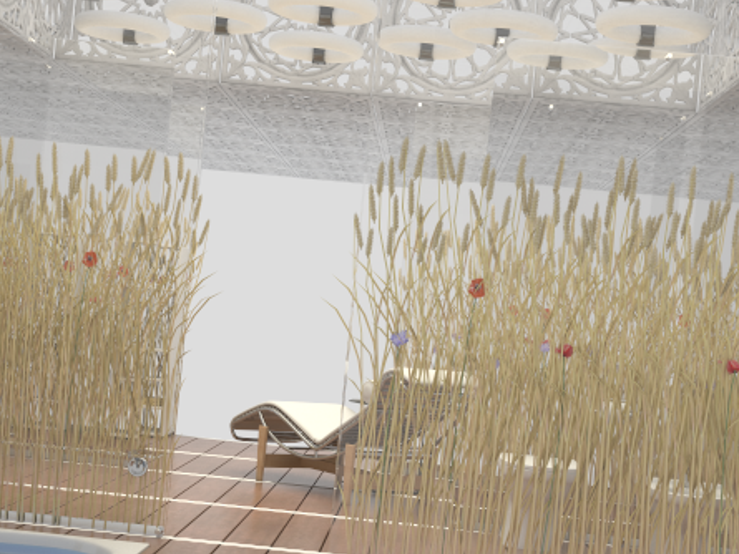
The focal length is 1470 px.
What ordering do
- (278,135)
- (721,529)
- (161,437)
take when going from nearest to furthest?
(721,529), (161,437), (278,135)

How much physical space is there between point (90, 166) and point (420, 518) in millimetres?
2386

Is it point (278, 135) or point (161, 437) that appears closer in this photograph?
point (161, 437)

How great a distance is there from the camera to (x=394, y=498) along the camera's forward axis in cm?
524

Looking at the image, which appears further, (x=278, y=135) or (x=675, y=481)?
(x=278, y=135)

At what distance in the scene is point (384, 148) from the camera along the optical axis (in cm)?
528

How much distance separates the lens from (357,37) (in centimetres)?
1166

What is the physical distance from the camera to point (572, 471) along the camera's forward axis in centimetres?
522

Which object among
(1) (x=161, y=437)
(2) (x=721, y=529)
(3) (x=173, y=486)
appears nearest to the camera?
(2) (x=721, y=529)

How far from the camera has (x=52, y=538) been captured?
628 centimetres

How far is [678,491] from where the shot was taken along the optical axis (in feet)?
17.1

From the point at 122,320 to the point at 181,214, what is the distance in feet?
1.78

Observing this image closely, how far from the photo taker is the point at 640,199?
5242mm

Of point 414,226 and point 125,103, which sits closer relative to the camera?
point 414,226

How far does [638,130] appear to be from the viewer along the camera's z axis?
5.25 meters

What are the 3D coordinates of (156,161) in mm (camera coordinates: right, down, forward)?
(-948, -514, 6572)

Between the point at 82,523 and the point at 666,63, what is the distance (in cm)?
325

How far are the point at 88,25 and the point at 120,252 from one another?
3.37 ft

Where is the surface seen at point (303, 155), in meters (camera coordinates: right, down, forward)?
(-0.73, -1.34, 16.27)

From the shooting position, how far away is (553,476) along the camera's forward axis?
17.1 ft

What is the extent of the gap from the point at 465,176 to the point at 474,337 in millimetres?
575

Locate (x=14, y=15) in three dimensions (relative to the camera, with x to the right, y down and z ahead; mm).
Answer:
(-1593, -1172, 6617)

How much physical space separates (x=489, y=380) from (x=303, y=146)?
10422 mm
